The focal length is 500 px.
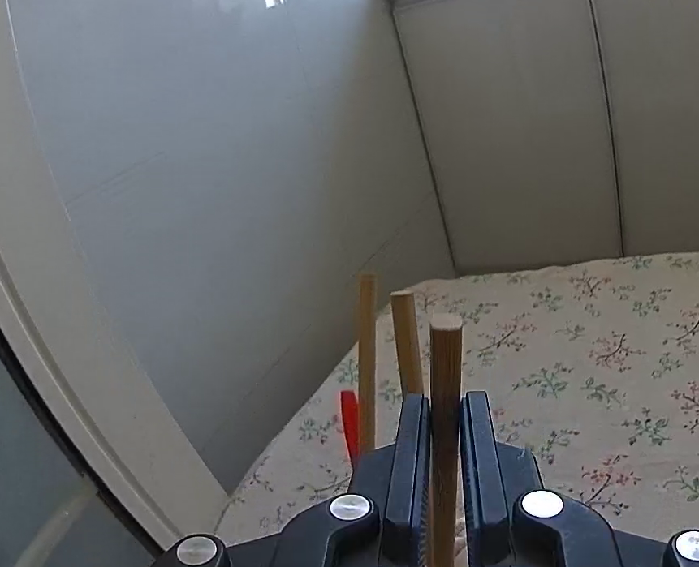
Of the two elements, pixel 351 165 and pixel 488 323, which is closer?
pixel 488 323

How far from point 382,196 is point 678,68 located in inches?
24.31

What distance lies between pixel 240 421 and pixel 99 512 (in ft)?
0.959

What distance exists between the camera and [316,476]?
1.341ft

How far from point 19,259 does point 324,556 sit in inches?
11.12

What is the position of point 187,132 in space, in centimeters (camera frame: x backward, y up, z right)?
(-53.1, 16.8, -18.9)

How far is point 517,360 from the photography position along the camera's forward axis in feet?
1.518

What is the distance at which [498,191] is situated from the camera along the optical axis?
1027 millimetres

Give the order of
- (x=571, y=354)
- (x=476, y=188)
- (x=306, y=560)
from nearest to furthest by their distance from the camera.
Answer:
1. (x=306, y=560)
2. (x=571, y=354)
3. (x=476, y=188)

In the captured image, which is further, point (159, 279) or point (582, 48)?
point (582, 48)

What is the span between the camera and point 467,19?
86.8 cm

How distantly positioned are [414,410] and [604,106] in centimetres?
92.6

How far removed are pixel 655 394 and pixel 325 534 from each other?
15.42 inches

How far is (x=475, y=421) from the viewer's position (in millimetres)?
102

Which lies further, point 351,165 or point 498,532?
point 351,165

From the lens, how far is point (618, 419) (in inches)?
13.89

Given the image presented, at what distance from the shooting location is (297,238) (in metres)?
0.701

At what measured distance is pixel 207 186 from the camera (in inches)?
21.99

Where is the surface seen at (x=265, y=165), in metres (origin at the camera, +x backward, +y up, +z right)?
(-0.643, 0.154, -0.114)

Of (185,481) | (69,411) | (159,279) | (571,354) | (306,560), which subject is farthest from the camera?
(159,279)

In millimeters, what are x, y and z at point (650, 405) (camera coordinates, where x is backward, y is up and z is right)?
(-351, -104, 247)

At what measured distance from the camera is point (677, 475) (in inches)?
11.17

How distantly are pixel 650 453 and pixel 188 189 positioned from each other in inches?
20.47
